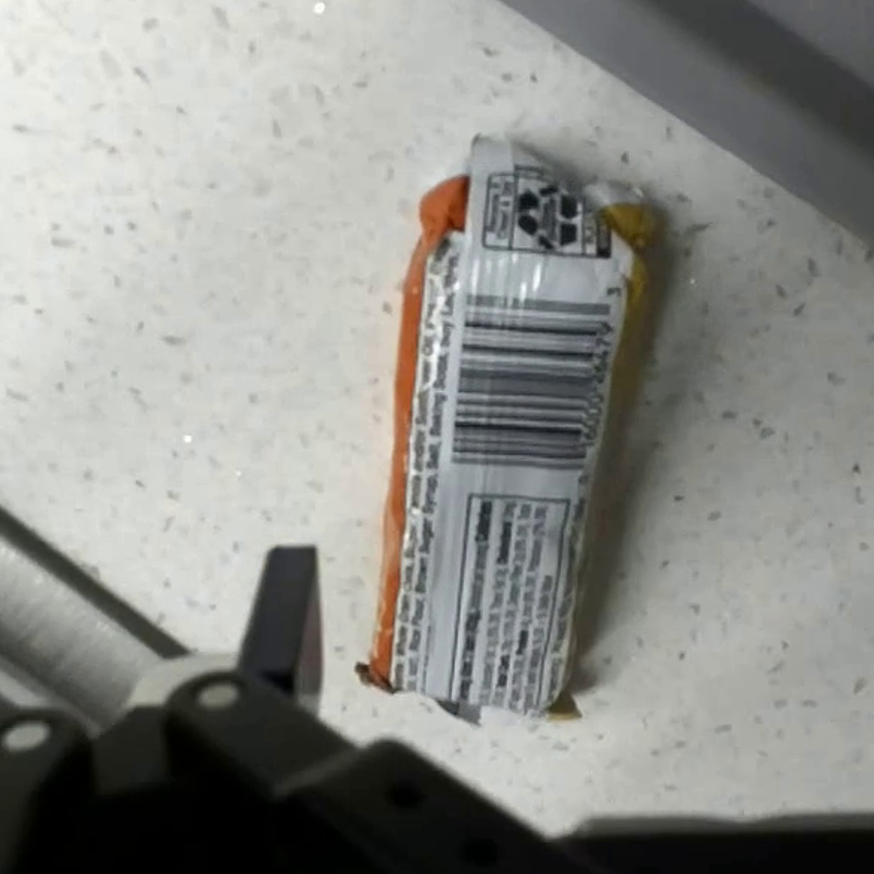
0.72 inches of clearance, enough for the orange-wrapped bar at pixel column 506, row 458? Write 1 for yes and 0 for no.
Answer: 0
Sanity check: how long is the orange-wrapped bar at pixel column 506, row 458 really? Roughly is fine.
Answer: Estimated 4 inches.
Estimate depth: the orange-wrapped bar at pixel column 506, row 458. Roughly is fine.
Answer: Depth: 8 inches.
